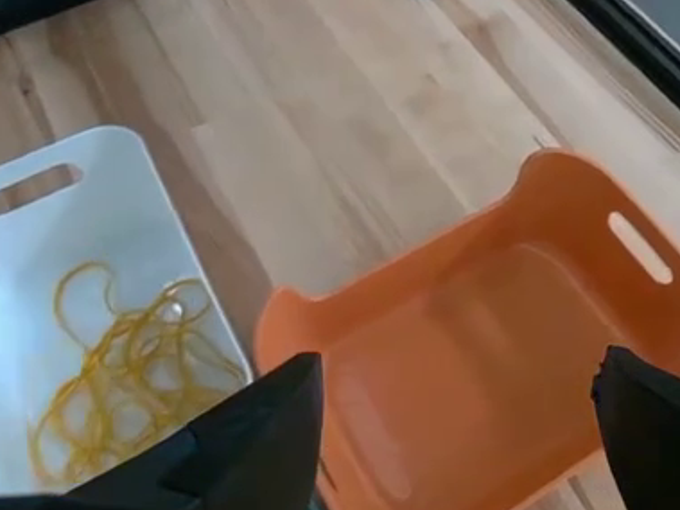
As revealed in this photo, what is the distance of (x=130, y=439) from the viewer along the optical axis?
0.340 m

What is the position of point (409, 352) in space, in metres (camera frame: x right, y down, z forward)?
(0.043, 0.058, 0.344)

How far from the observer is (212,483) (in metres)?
0.062

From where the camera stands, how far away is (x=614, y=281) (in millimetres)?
323

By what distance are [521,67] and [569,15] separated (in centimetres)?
7.3

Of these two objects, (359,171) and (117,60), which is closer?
(359,171)

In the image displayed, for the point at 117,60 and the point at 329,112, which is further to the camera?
the point at 117,60

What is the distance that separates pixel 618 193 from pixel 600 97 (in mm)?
159

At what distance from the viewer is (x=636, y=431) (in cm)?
8.3

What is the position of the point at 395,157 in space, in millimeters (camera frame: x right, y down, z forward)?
(41, -70, 418)

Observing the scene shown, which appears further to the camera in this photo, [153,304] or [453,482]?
[153,304]

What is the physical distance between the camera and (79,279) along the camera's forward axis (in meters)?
0.391

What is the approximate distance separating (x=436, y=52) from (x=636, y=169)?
0.180m

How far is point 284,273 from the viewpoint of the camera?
38.3cm

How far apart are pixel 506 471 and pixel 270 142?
27.6 centimetres

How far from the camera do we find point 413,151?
41.8cm

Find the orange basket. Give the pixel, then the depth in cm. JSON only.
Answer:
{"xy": [544, 336], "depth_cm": 33.8}

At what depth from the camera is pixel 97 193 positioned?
0.372 meters
